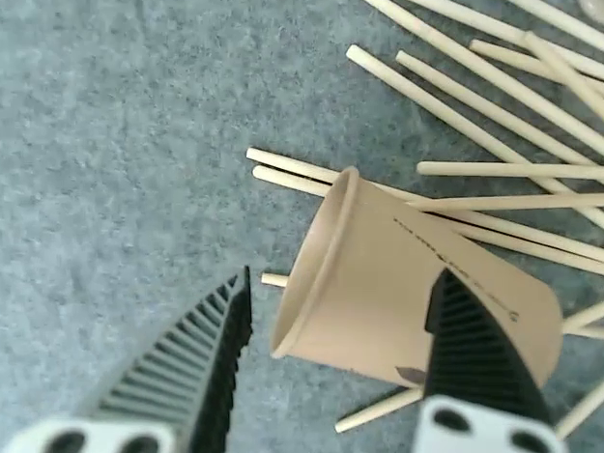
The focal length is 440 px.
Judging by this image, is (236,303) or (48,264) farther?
(48,264)

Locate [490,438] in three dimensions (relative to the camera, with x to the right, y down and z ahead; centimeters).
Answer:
(3.1, 3.5, 7.5)

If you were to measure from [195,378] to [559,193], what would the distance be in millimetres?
167

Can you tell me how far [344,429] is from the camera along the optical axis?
0.714 ft

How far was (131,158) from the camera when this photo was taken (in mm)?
185

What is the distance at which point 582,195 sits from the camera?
0.607 feet

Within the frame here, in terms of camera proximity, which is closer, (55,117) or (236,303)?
(236,303)

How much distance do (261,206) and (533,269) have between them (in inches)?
4.82

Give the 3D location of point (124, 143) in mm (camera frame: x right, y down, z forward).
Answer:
(-75, -35, 184)

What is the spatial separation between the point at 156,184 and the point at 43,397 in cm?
12.4

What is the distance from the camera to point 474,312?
10.9 cm

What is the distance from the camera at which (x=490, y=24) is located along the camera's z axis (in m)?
0.170

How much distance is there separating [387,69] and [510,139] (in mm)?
58

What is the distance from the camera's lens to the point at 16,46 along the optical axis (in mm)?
175

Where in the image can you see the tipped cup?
(407,294)

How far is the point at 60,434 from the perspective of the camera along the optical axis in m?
0.074

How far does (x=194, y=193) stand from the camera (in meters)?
0.189
